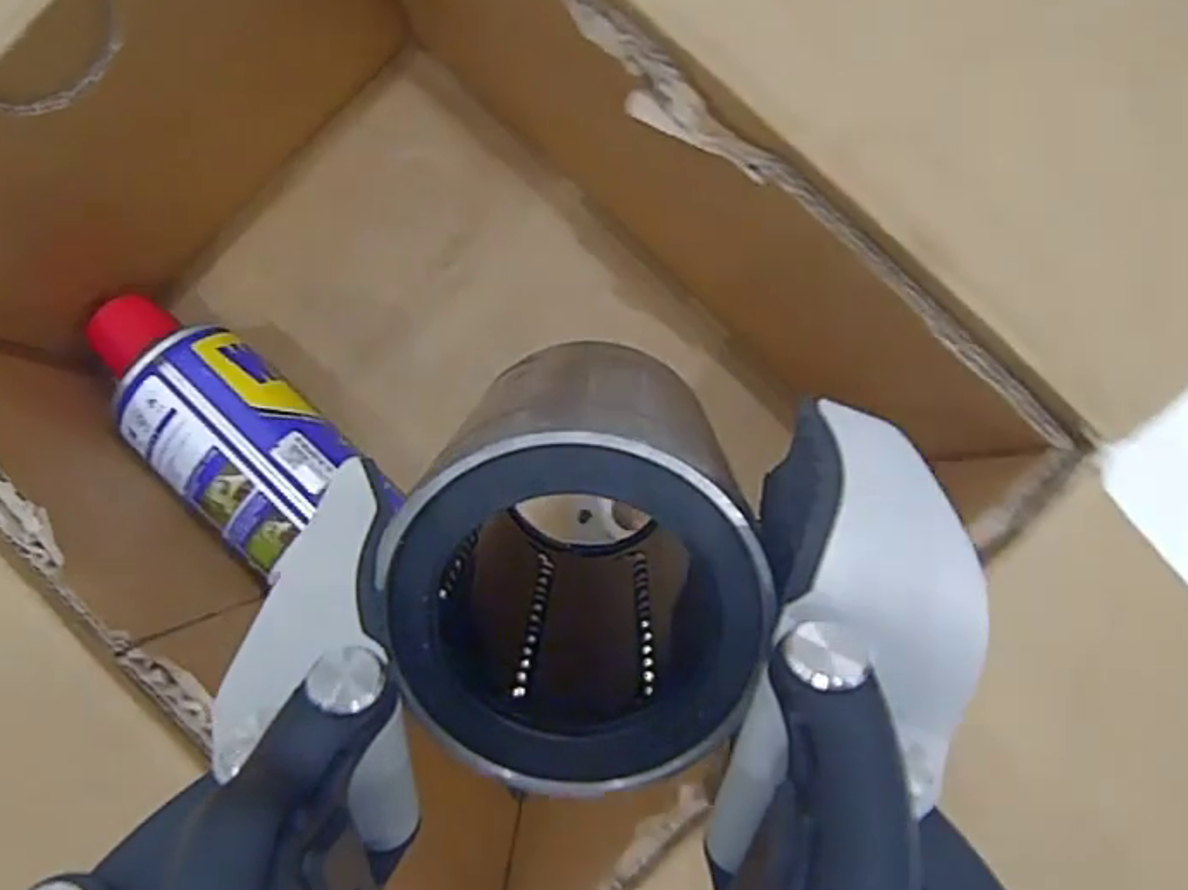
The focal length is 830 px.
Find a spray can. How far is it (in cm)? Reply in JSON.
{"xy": [205, 410], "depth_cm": 32.2}
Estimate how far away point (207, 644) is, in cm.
27.0
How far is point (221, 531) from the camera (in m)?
0.331
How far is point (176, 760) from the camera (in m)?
0.227
